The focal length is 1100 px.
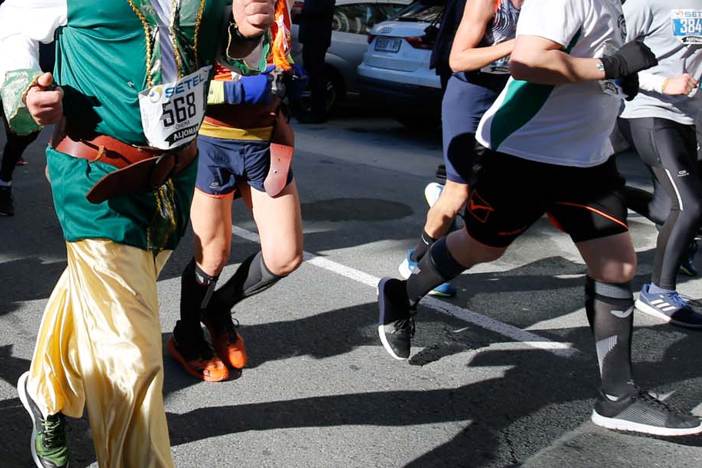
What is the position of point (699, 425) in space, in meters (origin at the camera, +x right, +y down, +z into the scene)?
(1.17, 0.64, 3.98)

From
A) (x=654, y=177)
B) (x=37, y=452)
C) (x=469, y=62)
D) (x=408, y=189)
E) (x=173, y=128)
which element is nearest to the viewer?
(x=173, y=128)

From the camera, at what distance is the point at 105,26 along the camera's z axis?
270 centimetres

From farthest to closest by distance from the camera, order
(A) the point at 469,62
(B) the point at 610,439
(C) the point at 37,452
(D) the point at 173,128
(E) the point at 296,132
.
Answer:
(E) the point at 296,132 → (A) the point at 469,62 → (B) the point at 610,439 → (C) the point at 37,452 → (D) the point at 173,128

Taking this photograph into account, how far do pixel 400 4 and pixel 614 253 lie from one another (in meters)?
10.9

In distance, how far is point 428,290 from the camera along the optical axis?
4612 mm

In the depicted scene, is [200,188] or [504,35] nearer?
[200,188]

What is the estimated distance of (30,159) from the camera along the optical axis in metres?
9.97

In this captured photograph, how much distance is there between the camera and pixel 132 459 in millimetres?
2576

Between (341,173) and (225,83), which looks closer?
(225,83)

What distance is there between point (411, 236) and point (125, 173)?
15.2 feet

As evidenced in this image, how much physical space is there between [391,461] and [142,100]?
1.60m

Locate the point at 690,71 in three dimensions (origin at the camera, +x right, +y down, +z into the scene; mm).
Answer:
(1674, -815, 5627)

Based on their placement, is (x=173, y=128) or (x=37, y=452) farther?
(x=37, y=452)

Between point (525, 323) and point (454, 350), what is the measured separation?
0.58m

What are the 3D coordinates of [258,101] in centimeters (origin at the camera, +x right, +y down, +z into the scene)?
(-33, -48, 395)

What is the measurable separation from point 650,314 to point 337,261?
1.75 meters

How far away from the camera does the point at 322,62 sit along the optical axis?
13.5 m

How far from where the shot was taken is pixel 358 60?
553 inches

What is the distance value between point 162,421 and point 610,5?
2352 millimetres

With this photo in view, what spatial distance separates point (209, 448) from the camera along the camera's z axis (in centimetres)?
372

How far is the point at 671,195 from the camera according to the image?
18.6ft

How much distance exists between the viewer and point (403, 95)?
12.2m
